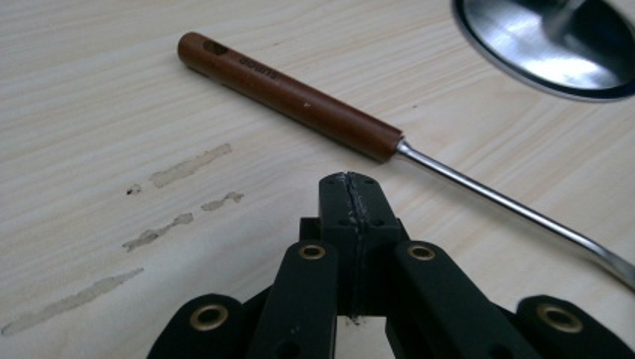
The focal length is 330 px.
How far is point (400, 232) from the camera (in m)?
0.078
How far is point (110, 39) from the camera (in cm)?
18.4
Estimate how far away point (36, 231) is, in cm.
13.1
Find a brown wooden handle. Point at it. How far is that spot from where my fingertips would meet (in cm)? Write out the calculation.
Where the fingertips would meet: pixel (345, 201), depth ≈ 11.4 cm
Brown wooden handle: pixel (279, 91), depth ≈ 16.2 cm
Ahead = object depth − fingertip depth = 16.2 − 11.4 = 4.8 cm
Right of the fingertips ≈ -2.9 cm
Down from the fingertips ≈ -5.1 cm
Straight-line distance = √(ahead² + right² + down²) = √(4.8² + (-2.9)² + (-5.1)²) = 7.6 cm
